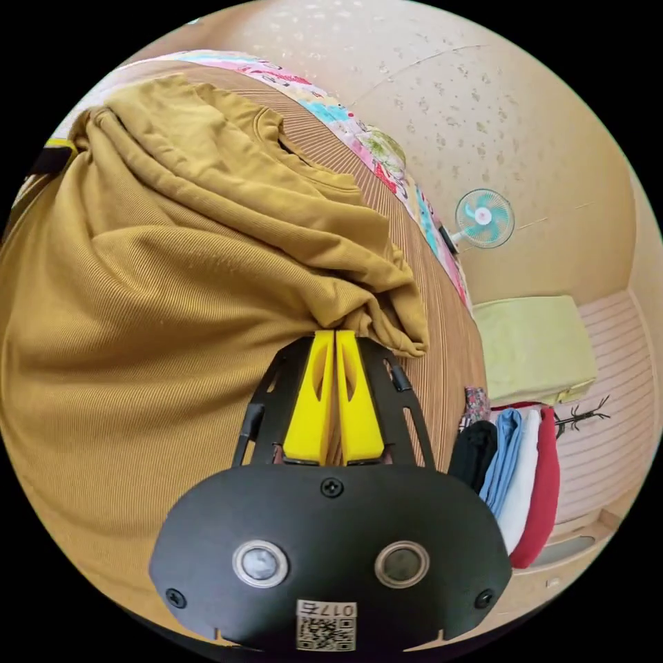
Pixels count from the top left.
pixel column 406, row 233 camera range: 48 centimetres
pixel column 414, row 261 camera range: 45 centimetres
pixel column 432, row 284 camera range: 51 centimetres
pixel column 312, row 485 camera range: 5 centimetres
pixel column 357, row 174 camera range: 39 centimetres
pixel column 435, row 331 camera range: 44 centimetres
